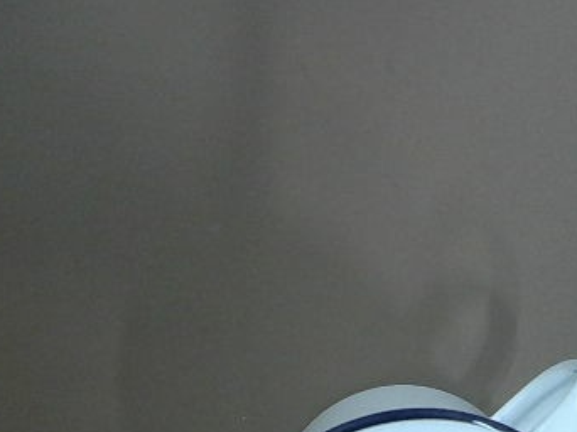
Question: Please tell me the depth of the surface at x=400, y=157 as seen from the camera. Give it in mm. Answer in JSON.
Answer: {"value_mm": 319}

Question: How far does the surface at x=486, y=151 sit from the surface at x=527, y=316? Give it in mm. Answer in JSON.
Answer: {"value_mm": 70}

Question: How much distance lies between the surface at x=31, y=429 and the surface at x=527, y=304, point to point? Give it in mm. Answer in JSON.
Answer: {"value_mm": 206}

